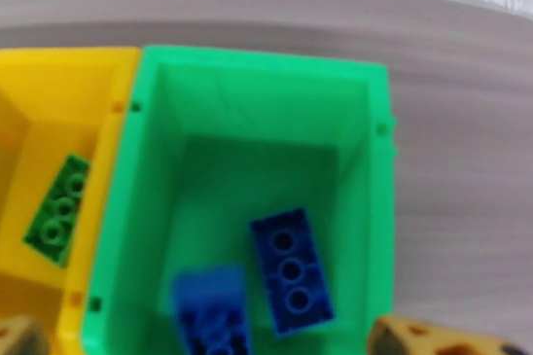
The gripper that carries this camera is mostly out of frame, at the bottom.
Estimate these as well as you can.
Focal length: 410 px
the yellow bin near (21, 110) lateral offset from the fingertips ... 0.136m left
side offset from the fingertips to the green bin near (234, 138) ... 0.012m right
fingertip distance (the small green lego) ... 0.165m
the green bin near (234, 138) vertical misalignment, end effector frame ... 0.029m down
